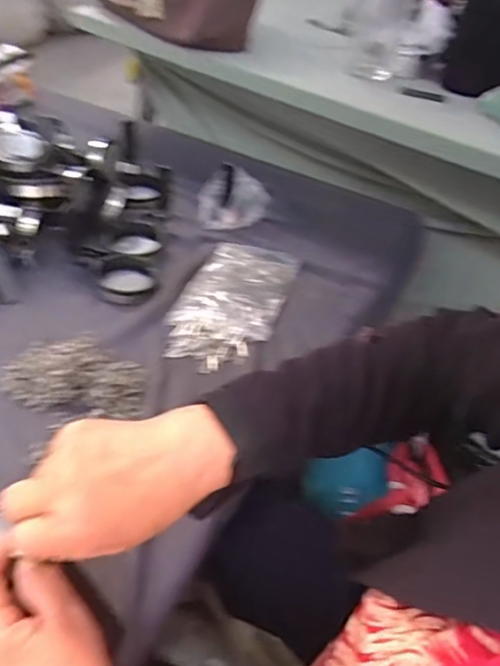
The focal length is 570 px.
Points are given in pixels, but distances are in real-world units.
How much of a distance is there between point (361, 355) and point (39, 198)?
1.451 feet

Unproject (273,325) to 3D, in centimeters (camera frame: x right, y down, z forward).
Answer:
(2.6, -0.8, 62.6)

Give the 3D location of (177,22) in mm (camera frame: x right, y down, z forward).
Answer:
(-104, -445, 790)

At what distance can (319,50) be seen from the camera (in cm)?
83.9

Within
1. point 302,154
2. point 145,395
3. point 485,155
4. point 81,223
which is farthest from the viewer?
point 302,154

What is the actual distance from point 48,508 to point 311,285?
1.483 ft

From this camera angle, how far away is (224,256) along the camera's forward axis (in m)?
0.72

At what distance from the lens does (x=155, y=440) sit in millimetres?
347

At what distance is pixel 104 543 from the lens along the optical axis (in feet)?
1.04

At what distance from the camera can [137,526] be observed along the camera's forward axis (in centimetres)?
32.5

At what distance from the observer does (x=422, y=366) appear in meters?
0.39

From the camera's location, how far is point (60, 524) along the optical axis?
0.31m

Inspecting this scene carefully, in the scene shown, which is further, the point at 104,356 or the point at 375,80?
the point at 375,80

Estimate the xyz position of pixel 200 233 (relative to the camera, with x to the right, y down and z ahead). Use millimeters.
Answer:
(-68, -137, 766)

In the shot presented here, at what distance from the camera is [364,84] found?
724 mm

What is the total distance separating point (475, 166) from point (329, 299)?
21.8 cm

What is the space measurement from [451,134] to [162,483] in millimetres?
512

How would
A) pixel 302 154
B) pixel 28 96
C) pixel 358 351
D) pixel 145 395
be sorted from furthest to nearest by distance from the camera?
pixel 28 96 → pixel 302 154 → pixel 145 395 → pixel 358 351

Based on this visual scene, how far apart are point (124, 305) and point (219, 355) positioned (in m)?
0.13

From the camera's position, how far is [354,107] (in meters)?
0.67

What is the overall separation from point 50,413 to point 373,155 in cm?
53.5

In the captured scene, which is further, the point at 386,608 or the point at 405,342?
the point at 405,342

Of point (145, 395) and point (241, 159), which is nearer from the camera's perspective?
point (145, 395)
